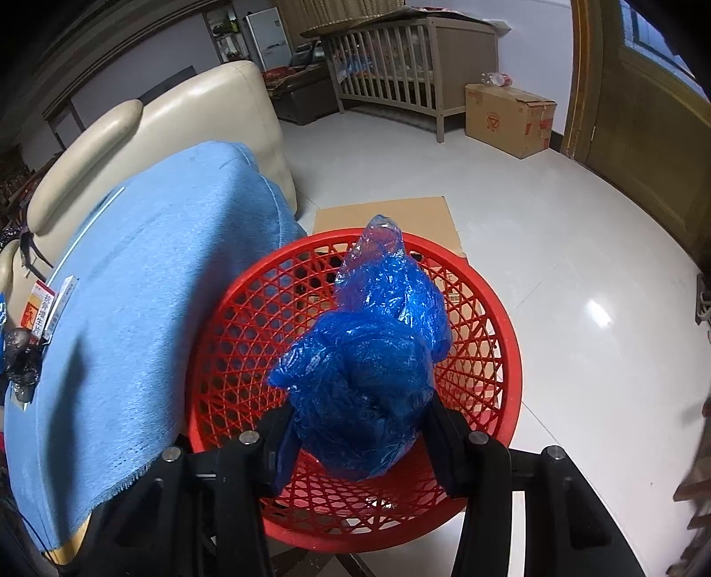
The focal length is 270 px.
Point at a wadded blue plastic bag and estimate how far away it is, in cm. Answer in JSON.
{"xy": [356, 377], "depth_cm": 9.0}
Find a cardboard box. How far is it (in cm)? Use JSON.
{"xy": [509, 119], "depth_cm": 109.8}
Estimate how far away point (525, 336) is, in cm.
72.7
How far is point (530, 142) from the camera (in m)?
1.178
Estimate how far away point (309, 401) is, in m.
0.091
